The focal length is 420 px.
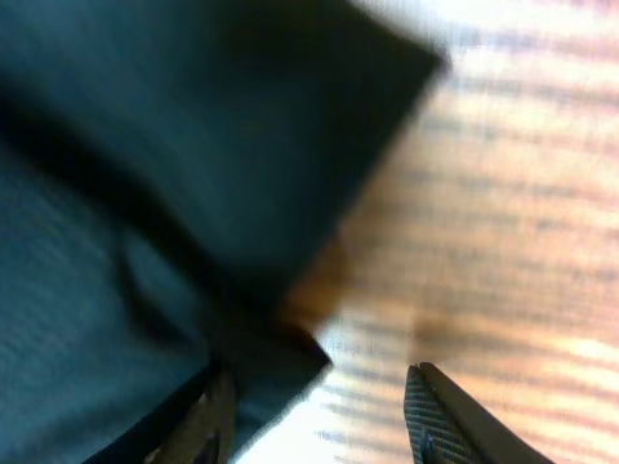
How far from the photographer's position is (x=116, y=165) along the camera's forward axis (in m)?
0.091

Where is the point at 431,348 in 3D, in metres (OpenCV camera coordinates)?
(0.030, 0.029, 0.102)

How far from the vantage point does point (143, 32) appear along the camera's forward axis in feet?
0.267

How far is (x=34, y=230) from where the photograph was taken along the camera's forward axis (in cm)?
9.6

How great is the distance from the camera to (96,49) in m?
0.083

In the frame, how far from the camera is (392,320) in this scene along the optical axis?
10.0cm

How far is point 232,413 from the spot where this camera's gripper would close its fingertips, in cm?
2.3

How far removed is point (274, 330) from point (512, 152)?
67 mm

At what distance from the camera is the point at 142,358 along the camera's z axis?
0.105m

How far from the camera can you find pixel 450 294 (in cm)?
9.7

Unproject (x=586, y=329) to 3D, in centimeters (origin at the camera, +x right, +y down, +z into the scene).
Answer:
(6.7, 2.3, 9.9)

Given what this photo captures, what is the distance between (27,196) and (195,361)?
0.177 feet

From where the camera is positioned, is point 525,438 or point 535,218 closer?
point 535,218

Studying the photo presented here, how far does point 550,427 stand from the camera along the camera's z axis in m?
0.109

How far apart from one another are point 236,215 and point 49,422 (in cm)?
7.9

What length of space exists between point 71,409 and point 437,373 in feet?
0.310

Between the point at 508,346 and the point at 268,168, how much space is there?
0.235 ft

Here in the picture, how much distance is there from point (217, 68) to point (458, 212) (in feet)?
0.191

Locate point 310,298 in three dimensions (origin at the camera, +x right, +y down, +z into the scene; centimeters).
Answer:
(0.0, 1.6, 9.9)

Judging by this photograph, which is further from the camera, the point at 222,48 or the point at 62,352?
the point at 62,352

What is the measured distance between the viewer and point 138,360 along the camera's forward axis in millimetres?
105

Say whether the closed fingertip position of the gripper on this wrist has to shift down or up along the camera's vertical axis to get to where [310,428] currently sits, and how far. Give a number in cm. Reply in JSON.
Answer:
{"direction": "down", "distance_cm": 1.8}

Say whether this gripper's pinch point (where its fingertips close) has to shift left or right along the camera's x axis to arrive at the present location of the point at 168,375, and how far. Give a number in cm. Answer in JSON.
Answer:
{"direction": "left", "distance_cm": 3.8}

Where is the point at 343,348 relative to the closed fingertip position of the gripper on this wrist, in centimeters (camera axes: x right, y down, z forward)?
(0.7, -0.6, 0.8)

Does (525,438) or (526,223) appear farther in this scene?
(525,438)
